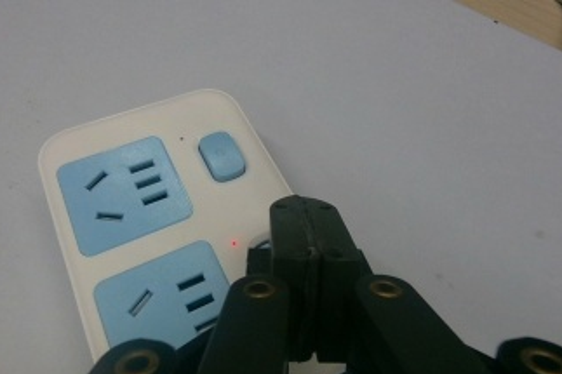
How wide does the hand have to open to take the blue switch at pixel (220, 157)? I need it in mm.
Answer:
12 mm.
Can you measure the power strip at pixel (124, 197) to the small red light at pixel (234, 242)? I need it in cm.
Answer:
3.7 cm.
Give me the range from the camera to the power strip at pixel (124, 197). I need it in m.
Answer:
0.116 m.
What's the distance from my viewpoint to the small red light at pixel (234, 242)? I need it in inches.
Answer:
4.4 in.
